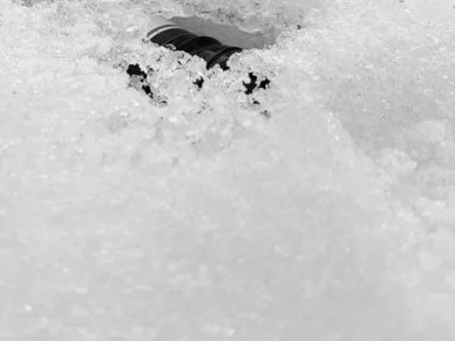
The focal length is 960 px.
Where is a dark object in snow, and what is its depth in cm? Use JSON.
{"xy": [195, 48], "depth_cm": 75.0}
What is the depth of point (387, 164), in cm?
67.7
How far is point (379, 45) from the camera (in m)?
0.72
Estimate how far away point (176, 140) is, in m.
0.68
